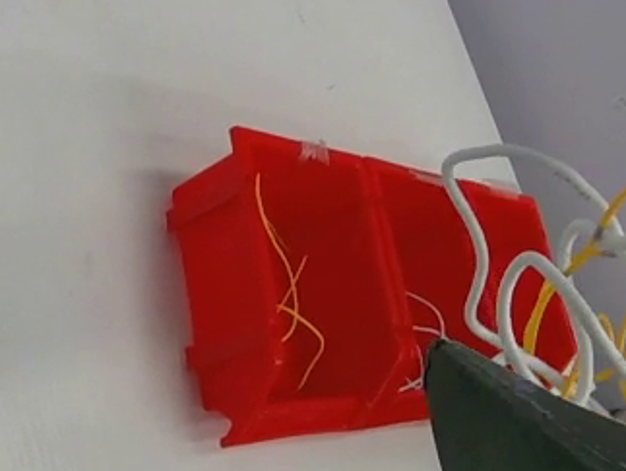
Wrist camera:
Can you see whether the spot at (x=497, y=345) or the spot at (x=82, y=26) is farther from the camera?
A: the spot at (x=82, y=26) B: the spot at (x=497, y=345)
B
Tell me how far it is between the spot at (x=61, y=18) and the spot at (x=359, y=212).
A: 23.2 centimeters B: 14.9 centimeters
A
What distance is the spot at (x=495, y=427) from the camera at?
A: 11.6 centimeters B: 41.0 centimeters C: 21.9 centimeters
A
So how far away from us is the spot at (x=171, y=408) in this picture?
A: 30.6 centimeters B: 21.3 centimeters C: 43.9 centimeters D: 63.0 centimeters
C
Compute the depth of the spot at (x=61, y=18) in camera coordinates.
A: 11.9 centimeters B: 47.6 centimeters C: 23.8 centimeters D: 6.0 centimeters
B
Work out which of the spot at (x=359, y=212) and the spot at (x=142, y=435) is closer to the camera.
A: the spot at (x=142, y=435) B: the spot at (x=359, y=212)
A
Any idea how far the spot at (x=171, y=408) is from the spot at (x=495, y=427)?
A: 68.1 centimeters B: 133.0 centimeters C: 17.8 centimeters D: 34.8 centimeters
D
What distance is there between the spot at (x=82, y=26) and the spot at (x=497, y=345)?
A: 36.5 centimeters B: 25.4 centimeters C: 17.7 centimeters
A
